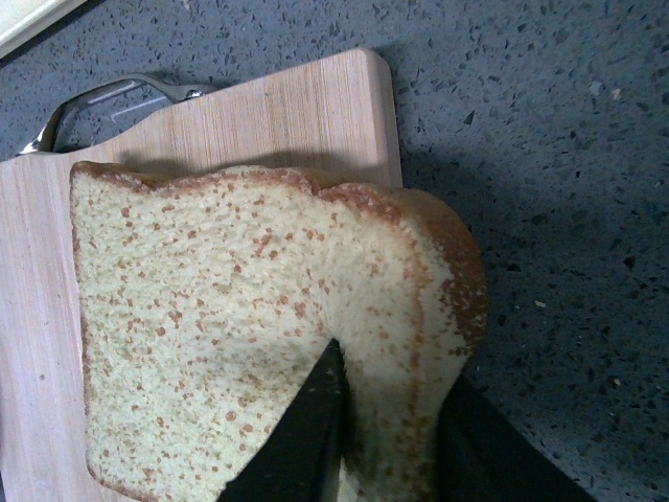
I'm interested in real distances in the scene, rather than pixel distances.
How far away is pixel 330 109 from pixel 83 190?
0.09 meters

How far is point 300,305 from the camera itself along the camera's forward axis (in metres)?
0.10

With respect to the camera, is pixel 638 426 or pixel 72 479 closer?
pixel 638 426

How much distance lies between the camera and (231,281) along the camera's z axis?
11.1 cm

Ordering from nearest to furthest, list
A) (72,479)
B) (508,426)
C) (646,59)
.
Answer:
1. (508,426)
2. (646,59)
3. (72,479)

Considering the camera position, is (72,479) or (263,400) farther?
(72,479)

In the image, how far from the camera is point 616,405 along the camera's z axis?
0.10m

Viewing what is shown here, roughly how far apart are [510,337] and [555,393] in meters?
0.02

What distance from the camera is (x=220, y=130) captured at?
12.9 centimetres

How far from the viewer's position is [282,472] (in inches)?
2.39

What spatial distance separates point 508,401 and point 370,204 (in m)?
0.07

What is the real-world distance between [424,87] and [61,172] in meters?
0.15

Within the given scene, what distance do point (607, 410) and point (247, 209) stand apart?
0.345 ft

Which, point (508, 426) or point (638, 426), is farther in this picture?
point (638, 426)

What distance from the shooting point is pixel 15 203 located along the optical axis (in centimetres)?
18.8

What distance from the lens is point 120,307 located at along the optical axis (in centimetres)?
13.5

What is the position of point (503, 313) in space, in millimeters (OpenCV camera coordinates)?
(46, 16, 113)

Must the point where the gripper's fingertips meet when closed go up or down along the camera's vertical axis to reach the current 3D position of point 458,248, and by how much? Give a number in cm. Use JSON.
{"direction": "up", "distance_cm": 2.4}

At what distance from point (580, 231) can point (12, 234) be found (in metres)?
0.23

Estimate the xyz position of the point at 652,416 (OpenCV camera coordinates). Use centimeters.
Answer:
(7.8, 3.9, 10.1)

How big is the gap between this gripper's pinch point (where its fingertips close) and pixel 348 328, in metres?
0.02

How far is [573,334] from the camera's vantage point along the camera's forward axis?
0.349ft

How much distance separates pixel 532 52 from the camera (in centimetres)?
10.3

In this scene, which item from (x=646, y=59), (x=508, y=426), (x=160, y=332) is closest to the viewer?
(x=508, y=426)

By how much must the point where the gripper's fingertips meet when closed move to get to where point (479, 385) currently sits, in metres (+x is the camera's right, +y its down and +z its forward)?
(0.033, 0.014, 0.018)

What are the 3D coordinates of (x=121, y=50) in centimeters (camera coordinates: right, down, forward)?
(-8.6, -8.3, 16.6)

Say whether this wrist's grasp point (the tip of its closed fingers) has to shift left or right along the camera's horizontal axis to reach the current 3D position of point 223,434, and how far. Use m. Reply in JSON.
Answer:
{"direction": "left", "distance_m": 0.040}
